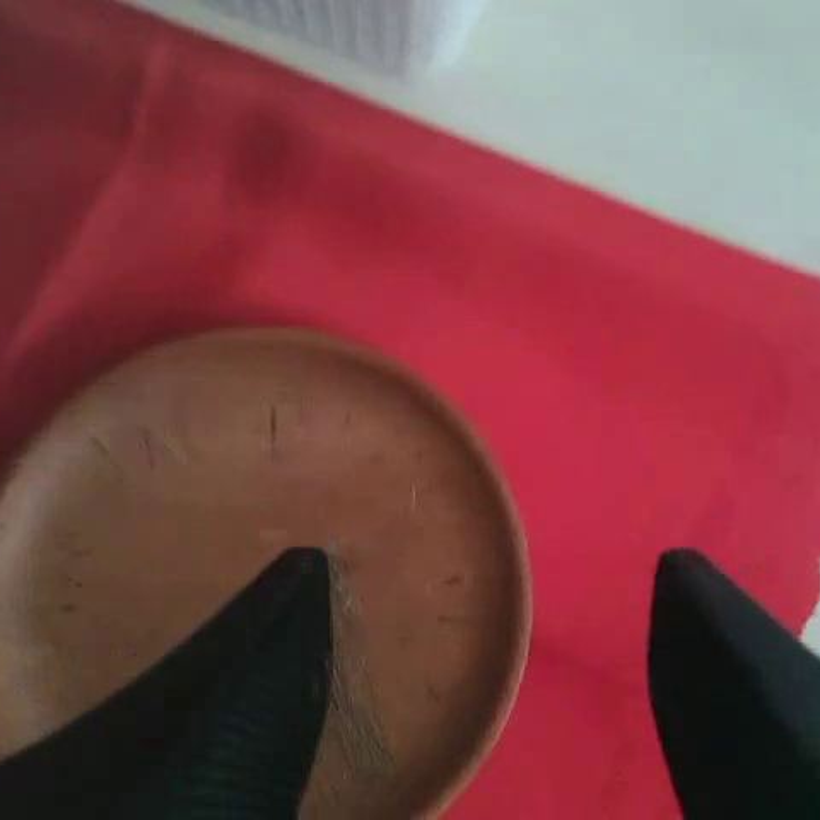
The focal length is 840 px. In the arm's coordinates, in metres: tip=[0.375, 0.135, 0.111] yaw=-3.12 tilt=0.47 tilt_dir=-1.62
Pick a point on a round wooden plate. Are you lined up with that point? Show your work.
Round wooden plate: at (228, 448)
Going straight down, the gripper lands at: (469, 543)
Error right in the picture ≈ -0.067 m
Error up in the picture ≈ 0.025 m
Picture right, in the arm's axes = (cos(yaw), sin(yaw)) = (cos(-3.12), sin(-3.12)) = (-1.000, -0.022)
Picture up, in the arm's axes = (-sin(yaw), cos(yaw)) = (0.022, -1.000)
Move = error right × picture right + error up × picture up = -0.067 × (-1.000, -0.022) + 0.025 × (0.022, -1.000) = (0.068, -0.024) m
Target = tip + move = (0.375, 0.135) + (0.068, -0.024) = (0.443, 0.111) m
Length of the move = √(0.068² + (-0.024)²) = 0.072 m
Lined up (within 0.02 m)? 0.072 ≥ 0.02, so no
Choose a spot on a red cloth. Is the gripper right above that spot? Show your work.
Red cloth: at (668, 388)
Going straight down, the gripper lands at: (469, 543)
Error right in the picture ≈ 0.058 m
Error up in the picture ≈ 0.046 m
Picture right, in the arm's axes = (cos(yaw), sin(yaw)) = (cos(-3.12), sin(-3.12)) = (-1.000, -0.022)
Picture up, in the arm's axes = (-sin(yaw), cos(yaw)) = (0.022, -1.000)
Move = error right × picture right + error up × picture up = 0.058 × (-1.000, -0.022) + 0.046 × (0.022, -1.000) = (-0.057, -0.047) m
Target = tip + move = (0.375, 0.135) + (-0.057, -0.047) = (0.318, 0.088) m
Length of the move = √((-0.057)² + (-0.047)²) = 0.074 m
Lined up (within 0.02 m)? 0.074 ≥ 0.02, so no
